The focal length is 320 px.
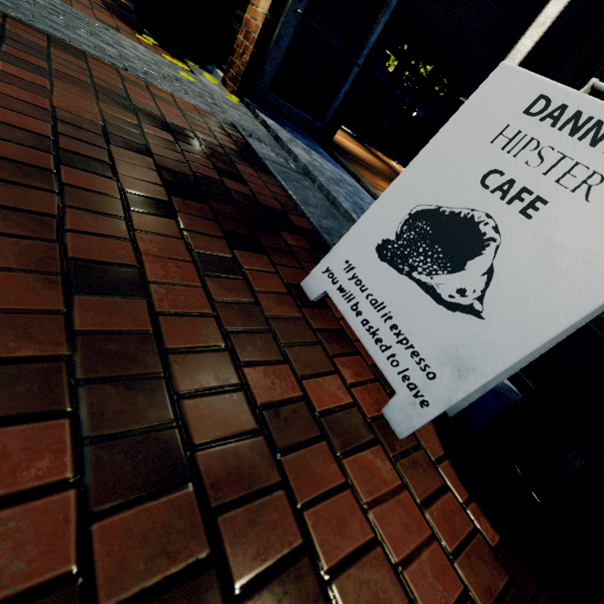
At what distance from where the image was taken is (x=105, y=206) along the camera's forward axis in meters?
1.13

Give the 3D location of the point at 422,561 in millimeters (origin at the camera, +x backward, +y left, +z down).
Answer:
(-790, -300, 646)

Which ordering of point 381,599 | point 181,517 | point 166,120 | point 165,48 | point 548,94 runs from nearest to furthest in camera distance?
point 181,517 < point 381,599 < point 548,94 < point 166,120 < point 165,48

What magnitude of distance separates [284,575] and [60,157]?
4.96ft

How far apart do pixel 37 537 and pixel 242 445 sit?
0.38 m

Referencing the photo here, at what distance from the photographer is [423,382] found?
1009mm

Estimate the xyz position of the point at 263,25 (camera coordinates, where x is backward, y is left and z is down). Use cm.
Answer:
(-349, 42, -300)

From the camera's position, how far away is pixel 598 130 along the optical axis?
0.84 meters

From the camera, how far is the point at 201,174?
1786mm

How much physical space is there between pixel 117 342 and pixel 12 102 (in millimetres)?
1274

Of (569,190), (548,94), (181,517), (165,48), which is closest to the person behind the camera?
(181,517)

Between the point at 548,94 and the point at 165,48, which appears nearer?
the point at 548,94

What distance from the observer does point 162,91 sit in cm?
255

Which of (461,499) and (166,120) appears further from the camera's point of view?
(166,120)

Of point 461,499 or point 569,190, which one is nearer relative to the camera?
point 569,190

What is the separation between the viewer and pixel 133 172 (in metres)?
1.39

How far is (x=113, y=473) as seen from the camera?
0.59 m

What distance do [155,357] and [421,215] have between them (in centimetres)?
95

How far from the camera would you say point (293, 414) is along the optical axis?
0.90m

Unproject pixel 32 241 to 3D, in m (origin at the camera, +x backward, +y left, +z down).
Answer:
(-0.86, 0.73, -0.16)

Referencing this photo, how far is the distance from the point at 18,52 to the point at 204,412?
2.18 metres

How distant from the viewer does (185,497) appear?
62 centimetres

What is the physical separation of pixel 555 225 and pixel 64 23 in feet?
11.1
